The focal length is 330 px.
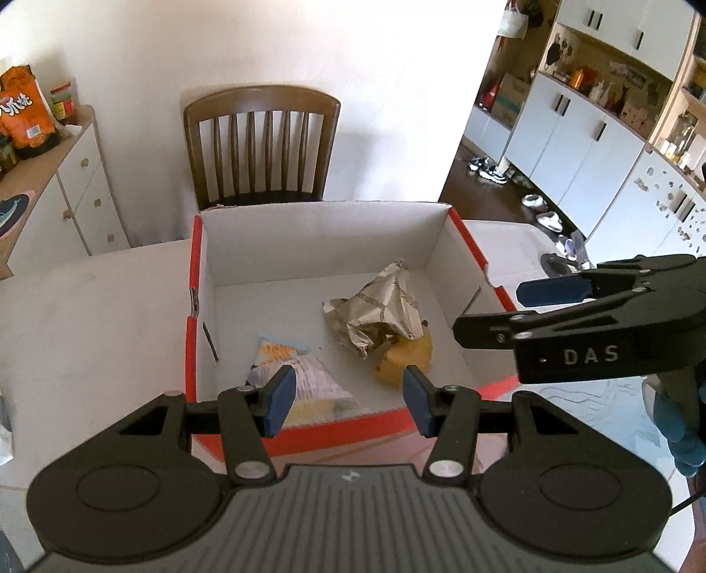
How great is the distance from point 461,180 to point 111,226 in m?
2.163

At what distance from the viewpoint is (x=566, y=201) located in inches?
72.20

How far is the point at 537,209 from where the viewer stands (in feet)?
6.859

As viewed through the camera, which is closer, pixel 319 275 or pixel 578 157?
pixel 319 275

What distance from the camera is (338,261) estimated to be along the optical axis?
384 millimetres

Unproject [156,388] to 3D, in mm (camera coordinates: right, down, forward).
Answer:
(-191, 96, 275)

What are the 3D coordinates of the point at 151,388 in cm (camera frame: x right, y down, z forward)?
(-19.6, 9.6, 27.3)

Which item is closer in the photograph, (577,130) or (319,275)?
(319,275)

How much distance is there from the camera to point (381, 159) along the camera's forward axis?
3.683 ft

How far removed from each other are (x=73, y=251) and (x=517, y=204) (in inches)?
99.41

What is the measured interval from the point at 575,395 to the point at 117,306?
1.900 ft

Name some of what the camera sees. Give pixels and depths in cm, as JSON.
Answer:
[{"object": "small orange-and-blue packet", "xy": [276, 350], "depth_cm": 31.1}, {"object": "white bench", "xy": [97, 300], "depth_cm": 31.7}, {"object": "printed white packet", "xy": [308, 378], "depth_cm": 23.2}, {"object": "red-edged cardboard box", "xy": [454, 225], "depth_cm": 35.1}]

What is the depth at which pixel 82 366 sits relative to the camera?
0.866ft

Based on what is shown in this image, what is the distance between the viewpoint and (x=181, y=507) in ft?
0.145

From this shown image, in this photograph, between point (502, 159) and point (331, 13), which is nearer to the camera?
point (331, 13)

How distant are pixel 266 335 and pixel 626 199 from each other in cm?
212.5

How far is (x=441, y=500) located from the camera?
5.0 cm

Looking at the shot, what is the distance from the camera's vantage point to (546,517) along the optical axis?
40 millimetres
